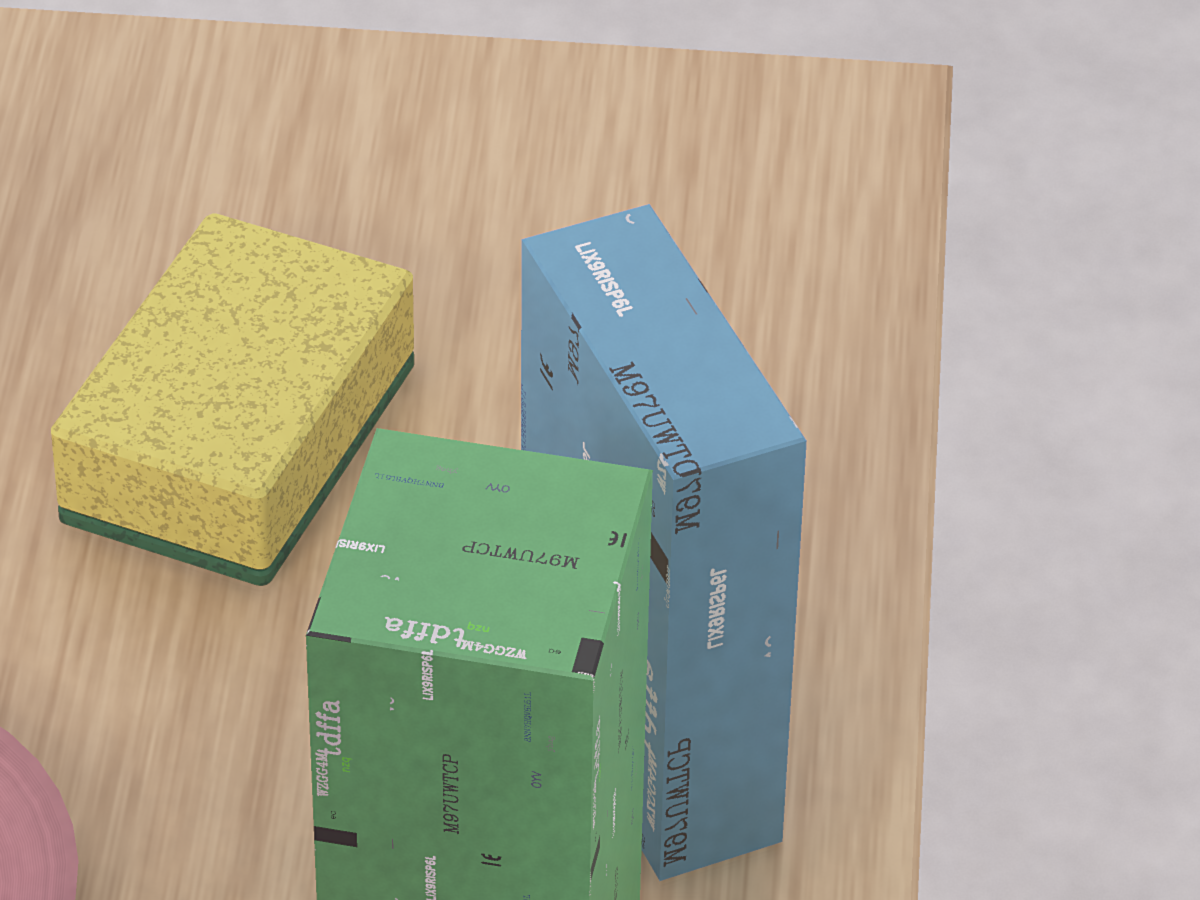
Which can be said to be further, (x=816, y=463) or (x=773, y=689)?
(x=816, y=463)

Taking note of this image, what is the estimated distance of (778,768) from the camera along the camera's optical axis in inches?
51.99

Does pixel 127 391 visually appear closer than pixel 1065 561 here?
Yes

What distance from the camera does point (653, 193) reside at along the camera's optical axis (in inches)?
60.63

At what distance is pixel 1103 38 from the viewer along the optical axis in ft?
9.259

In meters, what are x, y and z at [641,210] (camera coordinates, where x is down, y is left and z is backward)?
(-0.064, -0.011, -1.297)

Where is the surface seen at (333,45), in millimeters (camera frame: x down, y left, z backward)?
(-133, 88, -1591)

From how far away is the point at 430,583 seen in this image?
115.5 centimetres

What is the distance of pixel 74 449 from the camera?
1.404 meters

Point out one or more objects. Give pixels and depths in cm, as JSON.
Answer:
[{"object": "box", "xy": [714, 515], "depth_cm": 124.0}]

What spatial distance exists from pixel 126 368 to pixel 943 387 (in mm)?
1229

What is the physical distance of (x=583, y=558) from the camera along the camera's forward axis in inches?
45.74

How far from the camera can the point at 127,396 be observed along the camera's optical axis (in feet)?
4.636

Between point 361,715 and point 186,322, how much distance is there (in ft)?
0.992

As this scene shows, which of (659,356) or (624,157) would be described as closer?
(659,356)

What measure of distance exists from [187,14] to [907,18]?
1.380 ft

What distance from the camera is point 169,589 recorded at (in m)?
1.411

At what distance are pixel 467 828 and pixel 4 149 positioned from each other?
1.462ft
